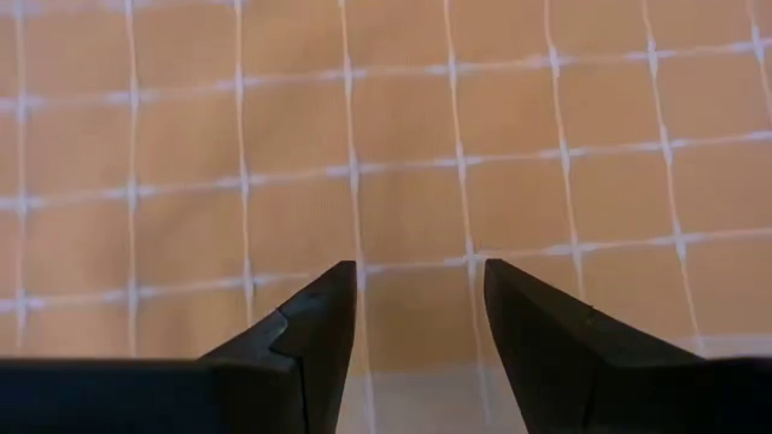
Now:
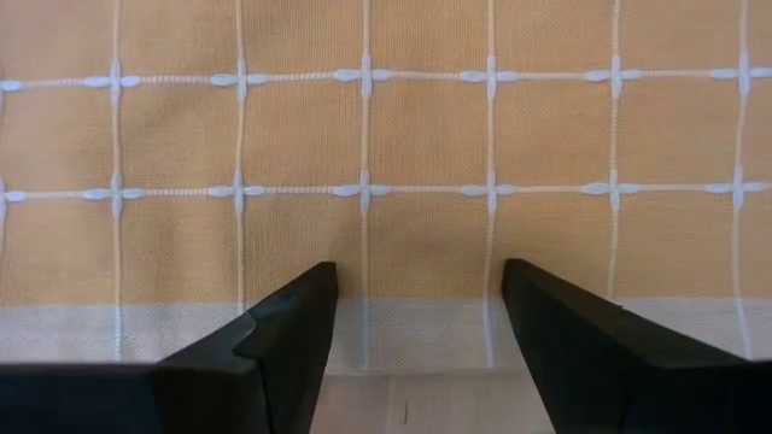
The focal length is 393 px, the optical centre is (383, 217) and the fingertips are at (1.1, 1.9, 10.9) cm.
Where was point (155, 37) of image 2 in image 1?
[167, 151]
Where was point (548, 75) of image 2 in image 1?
[508, 157]
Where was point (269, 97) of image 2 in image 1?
[270, 194]
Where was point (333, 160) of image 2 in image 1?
[331, 244]
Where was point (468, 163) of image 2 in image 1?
[449, 235]
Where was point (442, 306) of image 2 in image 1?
[440, 374]
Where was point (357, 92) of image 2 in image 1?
[347, 184]
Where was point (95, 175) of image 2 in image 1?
[113, 277]
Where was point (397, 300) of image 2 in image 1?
[398, 374]
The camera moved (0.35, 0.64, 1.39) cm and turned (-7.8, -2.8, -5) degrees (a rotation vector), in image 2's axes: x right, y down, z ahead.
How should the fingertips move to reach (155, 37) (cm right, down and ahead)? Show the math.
Match in image 1: (167, 151)
Lens distortion: small
With the camera's turn undone = (167, 151) rotated by (7.8, 2.8, 5) degrees = (193, 79)
Disparity in y = 79 - 37 = 42 px
Pixels from centre = 79 - 217 = -138 px
Depth = (focal length * move down - pixels from centre * move ahead) / disparity = (393 * 0.64 - (-138) * 1.39) / 42 = (251.52 - (-191.82)) / 42 = 443.34 / 42 = 10.6 cm
Right of the camera: about -6.3 cm
Down from the camera: about -4.9 cm
From the fingertips = (right, down, depth) - fingertips = (-6.3, -4.9, 10.6) - (1.1, 1.9, 10.9) = (-7.4, -6.8, -0.3) cm
If I closed now, would that point be between the fingertips? no
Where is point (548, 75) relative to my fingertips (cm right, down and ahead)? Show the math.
Match in image 1: (508, 157)
Lens distortion: small
With the camera's turn undone = (508, 157) rotated by (7.8, 2.8, 5) degrees = (541, 112)
Disparity in y = 112 - 75 = 37 px
Pixels from centre = 112 - 217 = -105 px
Depth = (focal length * move down - pixels from centre * move ahead) / disparity = (393 * 0.64 - (-105) * 1.39) / 37 = (251.52 - (-145.95)) / 37 = 397.47 / 37 = 10.7 cm
Right of the camera = (x - centre x) * depth / focal length = (548 - 383) * 10.7 / 393 = 4.5 cm
Down from the camera = (y - centre y) * depth / focal length = (75 - 217) * 10.7 / 393 = -3.9 cm
From the fingertips = (right, down, depth) - fingertips = (4.5, -3.9, 10.7) - (1.1, 1.9, 10.9) = (3.4, -5.8, -0.2) cm
If I closed now, would that point be between the fingertips? no
